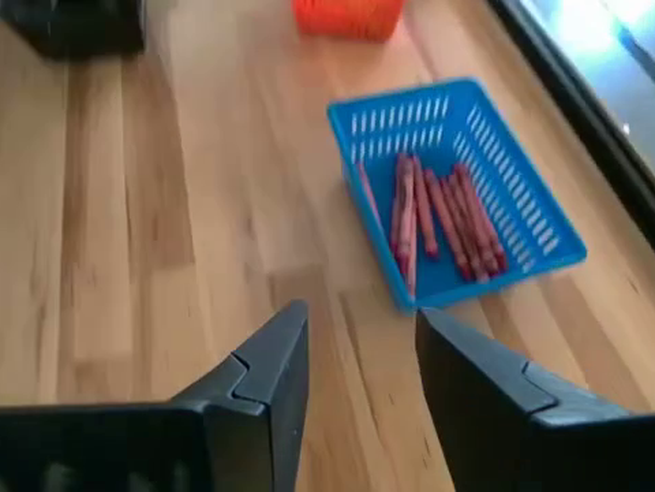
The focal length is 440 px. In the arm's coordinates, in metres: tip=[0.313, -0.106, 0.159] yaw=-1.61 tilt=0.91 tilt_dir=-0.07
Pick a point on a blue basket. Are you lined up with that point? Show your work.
Blue basket: at (508, 182)
Where the gripper would land, going straight down: (343, 433)
Offset right in the picture ≈ 0.110 m
Offset up in the picture ≈ 0.150 m
Picture right, in the arm's axes = (cos(yaw), sin(yaw)) = (cos(-1.61), sin(-1.61)) = (-0.039, -0.999)
Picture up, in the arm's axes = (-sin(yaw), cos(yaw)) = (0.999, -0.039)
Move = offset right × picture right + offset up × picture up = 0.110 × (-0.039, -0.999) + 0.150 × (0.999, -0.039) = (0.146, -0.116) m
Target = tip + move = (0.313, -0.106) + (0.146, -0.116) = (0.459, -0.222) m
Length of the move = √(0.146² + (-0.116)²) = 0.186 m
Lined up (within 0.02 m)? 0.186 ≥ 0.02, so no
